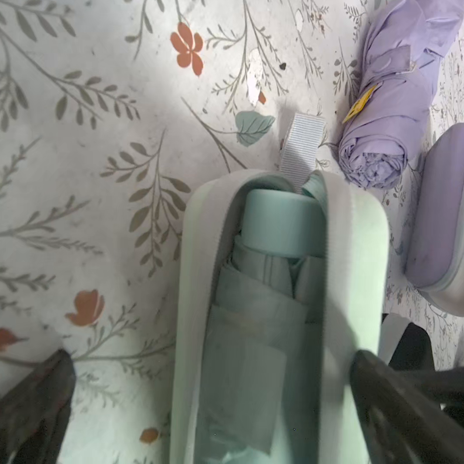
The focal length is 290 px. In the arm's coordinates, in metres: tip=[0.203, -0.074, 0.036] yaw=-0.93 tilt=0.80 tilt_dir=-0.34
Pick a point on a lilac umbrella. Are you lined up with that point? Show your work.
Lilac umbrella: pixel (395, 91)
Where the gripper would land if lowered vertically: (174, 332)
Offset right in the picture ~ 0.159 m
Offset up in the picture ~ 0.112 m
Picture right, in the arm's axes = (cos(yaw), sin(yaw)) = (cos(-0.93), sin(-0.93)) = (0.598, -0.802)
Picture up, in the arm's axes = (-sin(yaw), cos(yaw)) = (0.802, 0.598)
Move = offset right * picture right + offset up * picture up = 0.159 * (0.598, -0.802) + 0.112 * (0.802, 0.598) = (0.185, -0.061) m
New position = tip + move = (0.203, -0.074) + (0.185, -0.061) = (0.388, -0.135) m
Length of the move = sqrt(0.185**2 + (-0.061)**2) = 0.195 m
Lined up (within 0.02 m)? 0.195 >= 0.02, so no
